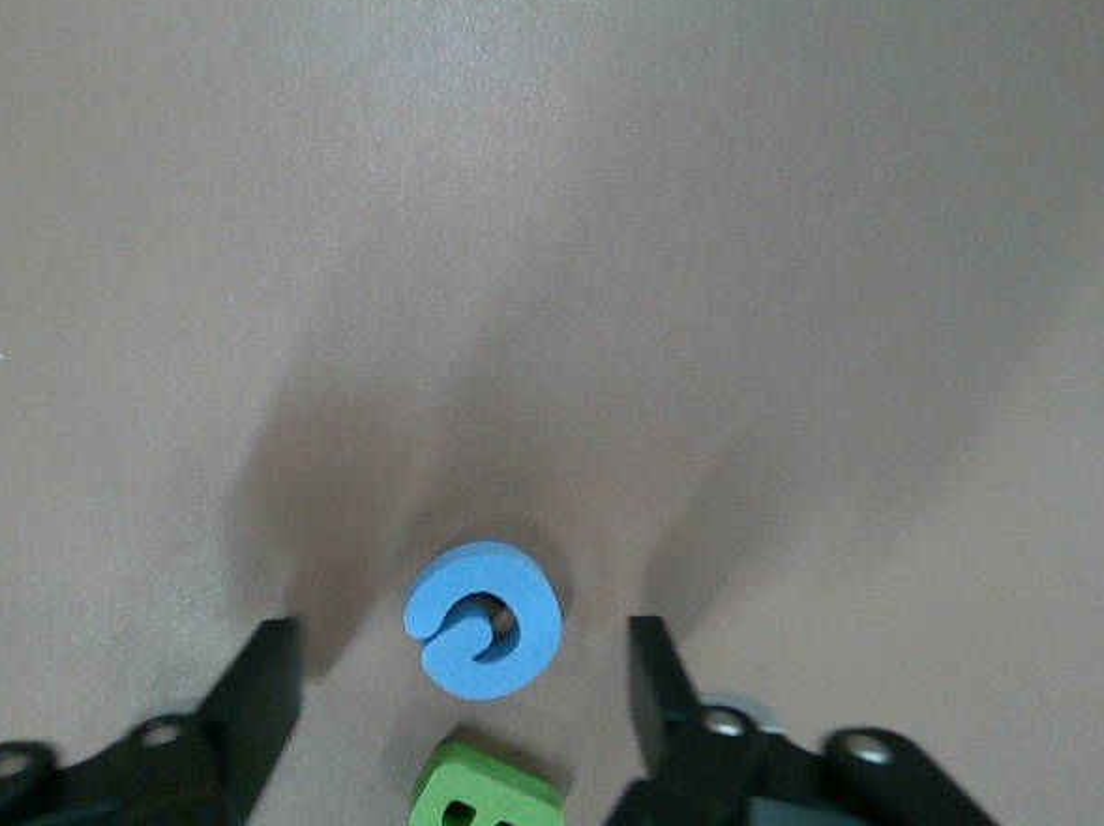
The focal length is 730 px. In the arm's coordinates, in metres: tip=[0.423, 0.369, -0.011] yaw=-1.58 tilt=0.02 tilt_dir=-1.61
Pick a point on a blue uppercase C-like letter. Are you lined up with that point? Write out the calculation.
Blue uppercase C-like letter: at (478, 667)
Spot straight below the gripper: (462, 643)
Offset right in the picture ≈ 0.003 m
Offset up in the picture ≈ 0.001 m
Picture right, in the arm's axes = (cos(yaw), sin(yaw)) = (cos(-1.58), sin(-1.58)) = (-0.009, -1.000)
Picture up, in the arm's axes = (-sin(yaw), cos(yaw)) = (1.000, -0.009)
Move = offset right * picture right + offset up * picture up = 0.003 * (-0.009, -1.000) + 0.001 * (1.000, -0.009) = (0.001, -0.003) m
New position = tip + move = (0.423, 0.369) + (0.001, -0.003) = (0.424, 0.366) m
Length of the move = sqrt(0.001^2 + (-0.003)^2) = 0.003 m
Lined up (within 0.02 m)? 0.003 < 0.02, so yes
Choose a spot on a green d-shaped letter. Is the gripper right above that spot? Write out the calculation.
Green d-shaped letter: at (465, 787)
Spot straight below the gripper: (462, 643)
Offset right in the picture ≈ 0.000 m
Offset up in the picture ≈ -0.026 m
Picture right, in the arm's axes = (cos(yaw), sin(yaw)) = (cos(-1.58), sin(-1.58)) = (-0.009, -1.000)
Picture up, in the arm's axes = (-sin(yaw), cos(yaw)) = (1.000, -0.009)
Move = offset right * picture right + offset up * picture up = 0.000 * (-0.009, -1.000) + (-0.026) * (1.000, -0.009) = (-0.026, 0.000) m
New position = tip + move = (0.423, 0.369) + (-0.026, 0.000) = (0.397, 0.369) m
Length of the move = sqrt((-0.026)^2 + 0.000^2) = 0.026 m
Lined up (within 0.02 m)? 0.026 >= 0.02, so no
